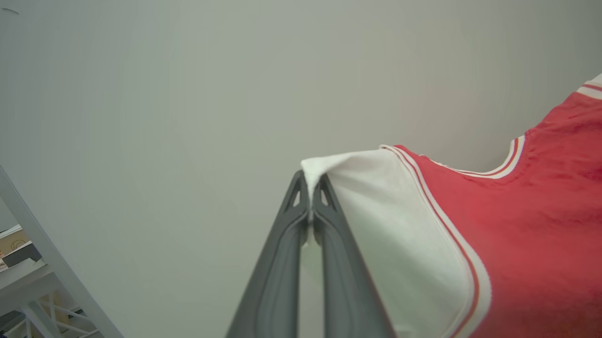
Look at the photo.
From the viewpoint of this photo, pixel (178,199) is 307 millimeters away.
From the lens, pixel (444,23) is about 320 millimeters away.
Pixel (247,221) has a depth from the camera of 308 millimeters.
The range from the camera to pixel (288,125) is 290 millimeters.
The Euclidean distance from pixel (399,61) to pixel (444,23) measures 85 millimeters.
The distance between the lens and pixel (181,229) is 325 millimeters.
